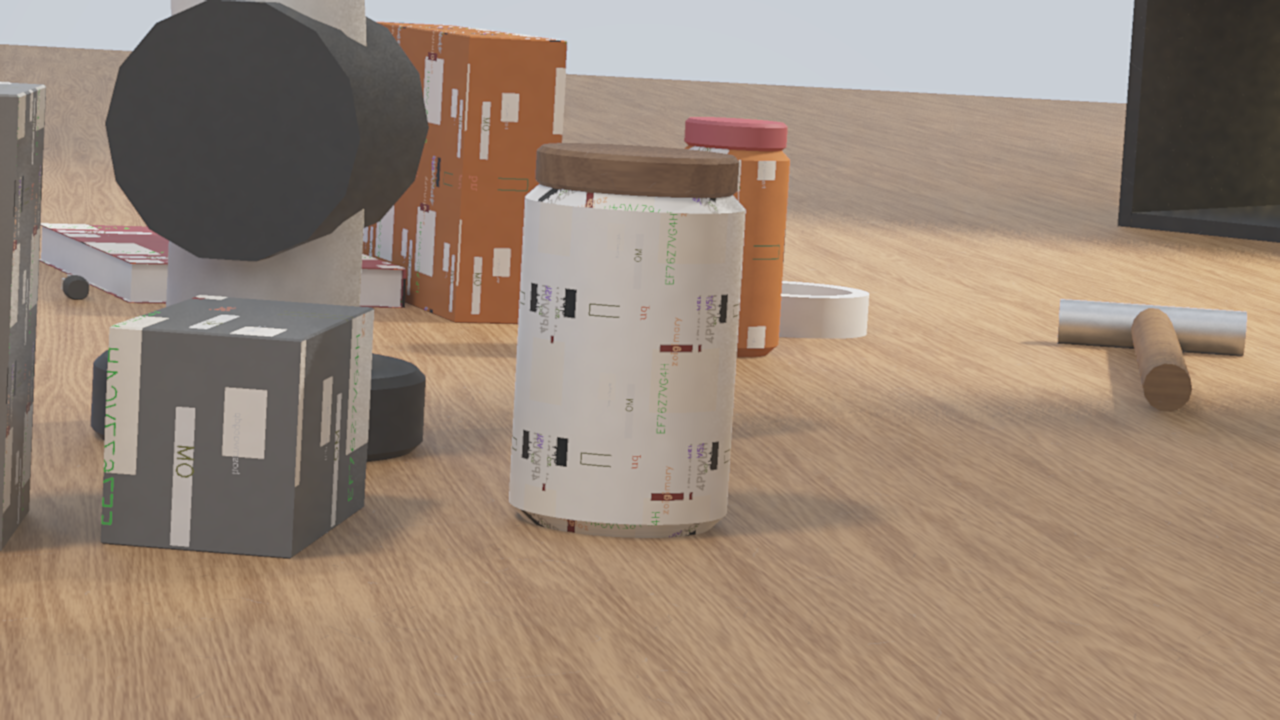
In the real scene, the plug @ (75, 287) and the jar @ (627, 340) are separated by 0.80 meters, point to point.
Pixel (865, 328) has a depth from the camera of 2.13 meters.
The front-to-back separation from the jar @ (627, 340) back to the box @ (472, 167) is 0.73 meters.
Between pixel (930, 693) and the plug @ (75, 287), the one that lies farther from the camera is the plug @ (75, 287).
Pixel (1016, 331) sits 2.21 meters from the camera.
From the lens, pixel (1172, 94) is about 3.24 meters away.
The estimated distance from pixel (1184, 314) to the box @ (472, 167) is 0.43 meters.
